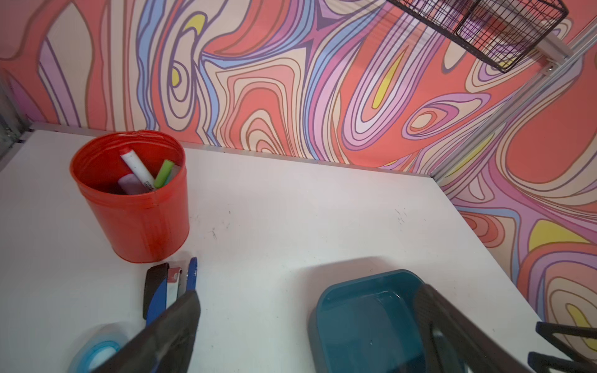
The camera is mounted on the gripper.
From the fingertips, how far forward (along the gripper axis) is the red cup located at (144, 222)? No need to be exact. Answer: 5 in
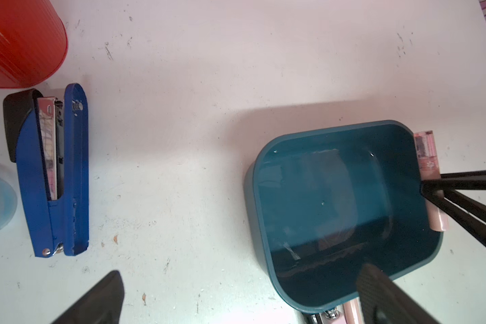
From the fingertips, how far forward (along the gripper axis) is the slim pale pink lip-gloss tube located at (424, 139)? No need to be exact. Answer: 7 in
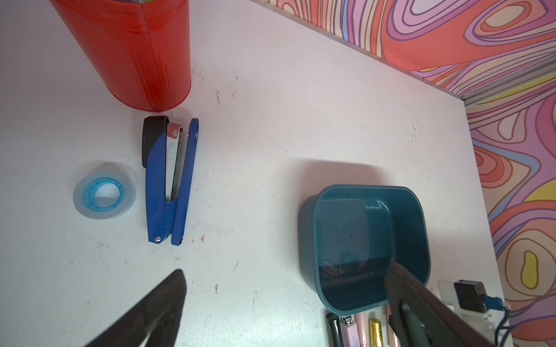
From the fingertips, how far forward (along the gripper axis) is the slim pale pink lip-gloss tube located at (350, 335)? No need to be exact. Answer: 4 in
